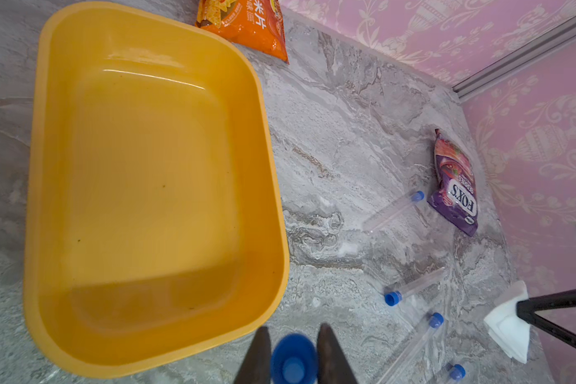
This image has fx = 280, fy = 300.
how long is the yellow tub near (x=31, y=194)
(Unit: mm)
244 mm
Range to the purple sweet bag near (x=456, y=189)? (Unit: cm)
51.1 cm
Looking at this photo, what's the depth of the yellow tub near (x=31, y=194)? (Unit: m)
0.153 m
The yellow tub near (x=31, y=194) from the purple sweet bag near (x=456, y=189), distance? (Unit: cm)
56.7 cm
